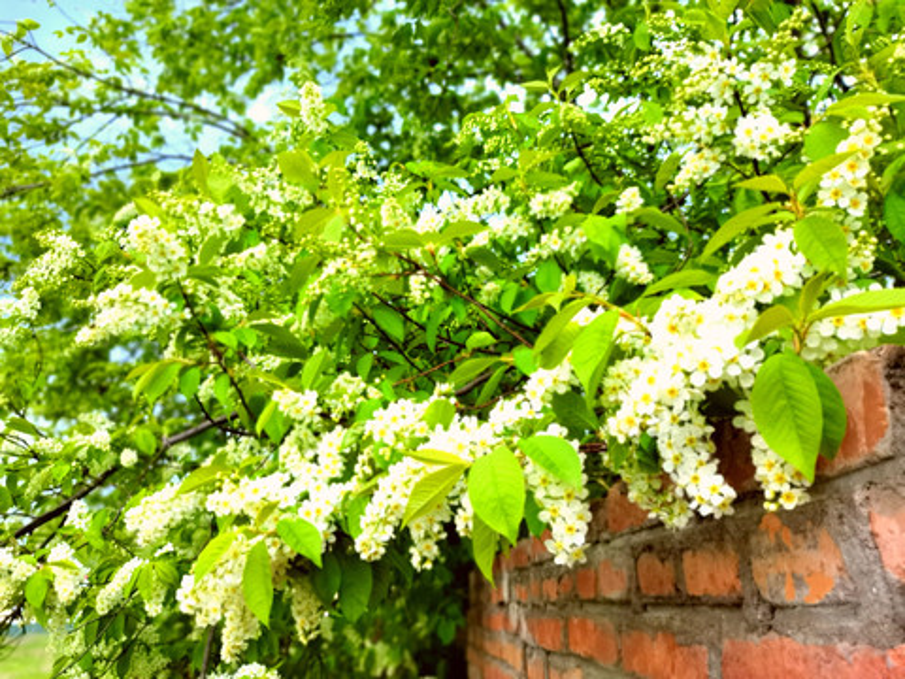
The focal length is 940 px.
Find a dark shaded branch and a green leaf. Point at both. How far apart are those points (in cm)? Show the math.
Dark shaded branch: at (106, 476), depth: about 127.6 cm
Green leaf: at (789, 412), depth: about 55.8 cm
Offset in the image plane: about 68.4 cm
Depth offset = 127.6 - 55.8 = 71.8 cm
Straight-line distance = sqrt(offset in the image plane^2 + depth offset^2) = sqrt(68.4^2 + 71.8^2) = 99.2 cm
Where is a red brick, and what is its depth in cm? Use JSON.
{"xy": [860, 410], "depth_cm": 57.6}
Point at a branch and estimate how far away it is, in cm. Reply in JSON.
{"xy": [142, 93], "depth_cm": 241.9}
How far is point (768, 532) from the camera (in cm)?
64.2
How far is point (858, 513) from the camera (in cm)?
57.8
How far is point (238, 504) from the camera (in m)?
0.773
